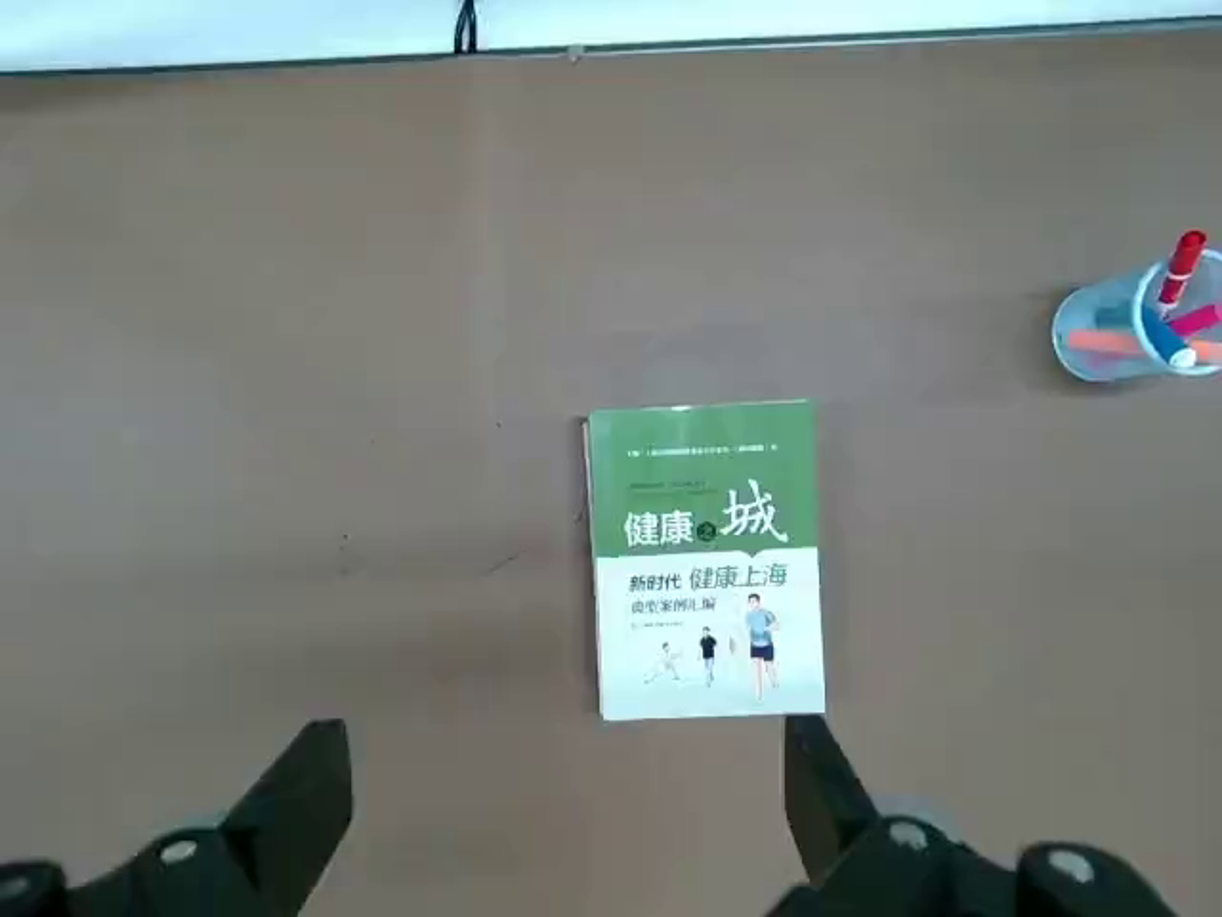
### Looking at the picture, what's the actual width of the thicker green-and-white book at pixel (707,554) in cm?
17.5 cm

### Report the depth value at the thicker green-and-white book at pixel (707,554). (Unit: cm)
57.1 cm

